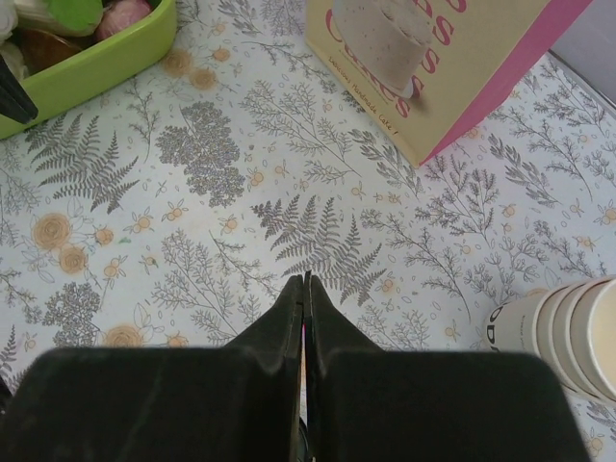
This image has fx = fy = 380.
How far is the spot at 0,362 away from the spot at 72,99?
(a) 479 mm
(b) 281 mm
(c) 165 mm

b

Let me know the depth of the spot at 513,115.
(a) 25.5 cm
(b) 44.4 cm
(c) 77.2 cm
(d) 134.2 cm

b

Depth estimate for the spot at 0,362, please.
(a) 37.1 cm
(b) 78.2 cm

a

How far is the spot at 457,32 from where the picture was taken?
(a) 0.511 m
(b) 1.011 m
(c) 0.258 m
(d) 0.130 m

c

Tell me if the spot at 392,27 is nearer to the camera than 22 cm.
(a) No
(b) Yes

a

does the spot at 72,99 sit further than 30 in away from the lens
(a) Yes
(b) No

b

